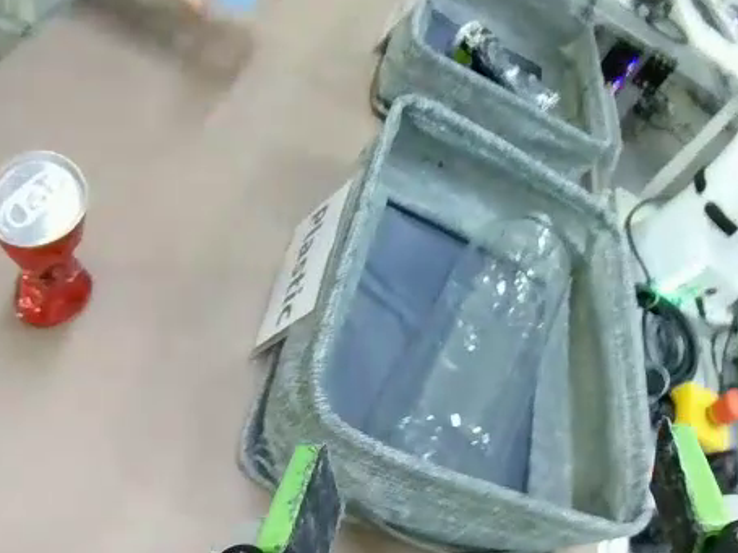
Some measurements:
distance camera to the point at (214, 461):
0.329 m.
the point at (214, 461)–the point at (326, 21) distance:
0.488 m.
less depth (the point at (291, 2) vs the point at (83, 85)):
The point at (83, 85).
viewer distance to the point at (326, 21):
0.615 m.
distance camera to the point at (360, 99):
0.556 m.
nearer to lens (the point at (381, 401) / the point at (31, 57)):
The point at (381, 401).
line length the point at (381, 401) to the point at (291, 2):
0.468 m.
